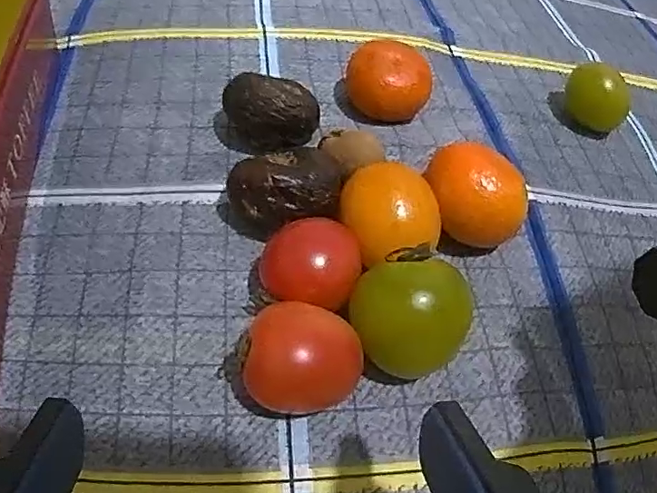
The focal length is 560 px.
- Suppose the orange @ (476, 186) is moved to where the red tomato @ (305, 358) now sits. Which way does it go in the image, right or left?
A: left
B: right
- A
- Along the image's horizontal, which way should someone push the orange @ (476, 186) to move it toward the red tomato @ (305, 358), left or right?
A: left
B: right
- A
